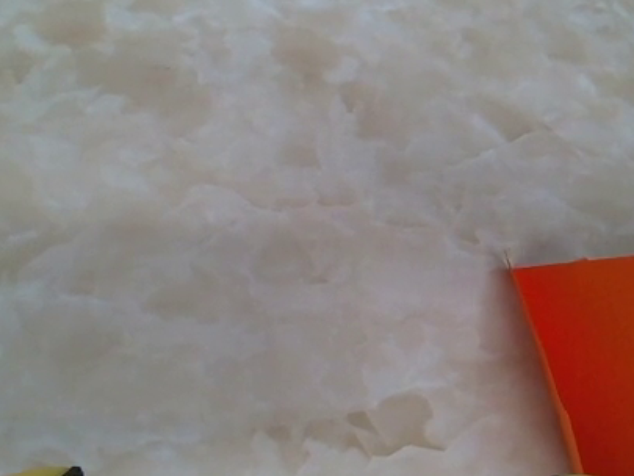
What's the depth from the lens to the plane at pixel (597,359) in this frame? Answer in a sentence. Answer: Along the camera's viewing axis, the plane at pixel (597,359) is 27.0 centimeters out.
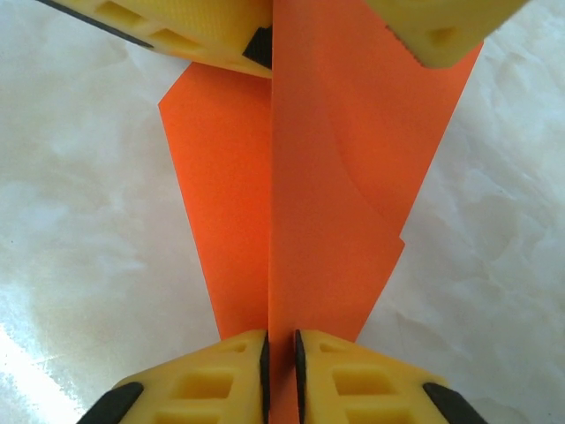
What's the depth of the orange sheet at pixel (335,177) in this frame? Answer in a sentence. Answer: Along the camera's viewing axis, the orange sheet at pixel (335,177) is 12.1 centimeters out.
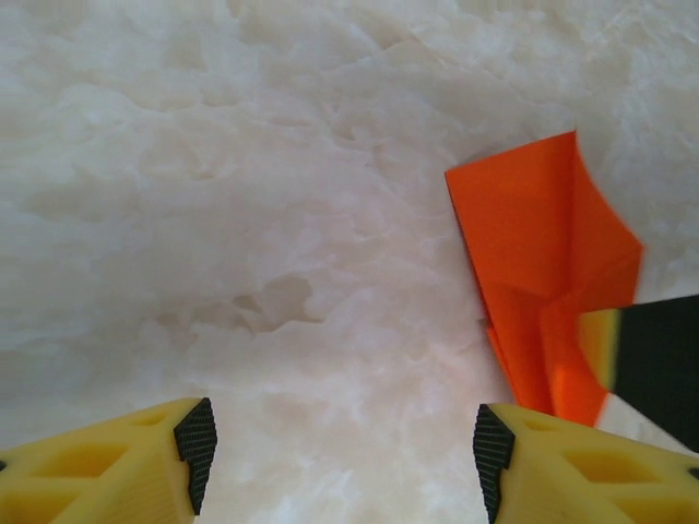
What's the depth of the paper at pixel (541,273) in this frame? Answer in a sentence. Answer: Along the camera's viewing axis, the paper at pixel (541,273) is 26.1 centimeters out.
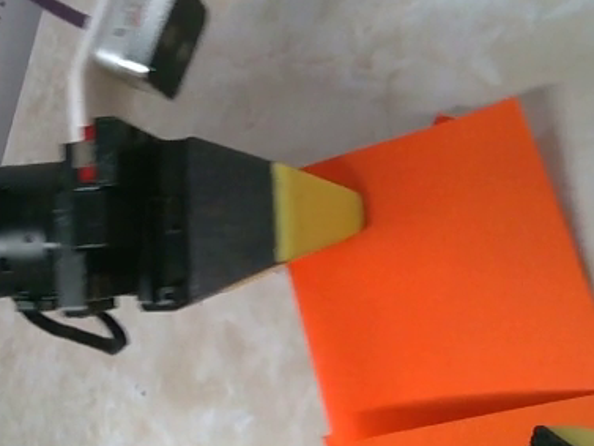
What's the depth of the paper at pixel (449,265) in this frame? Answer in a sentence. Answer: Along the camera's viewing axis, the paper at pixel (449,265) is 23.0 centimeters out.
